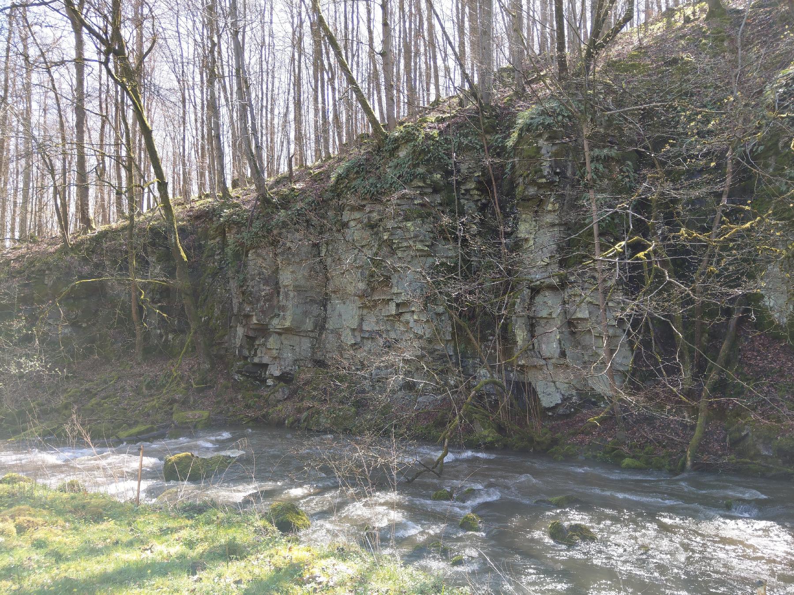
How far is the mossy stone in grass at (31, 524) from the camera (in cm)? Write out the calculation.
Opposite edges: (16, 531), (45, 521)
Physical span ≈ 34.5 cm
Apparent span = sqrt((45 - 16)^2 + (531 - 521)^2) = 31 px
Focal length ≈ 480 px
Distance from the camera = focal length * physical span / apparent span = 480 * 34.5 / 31 = 534.2 cm
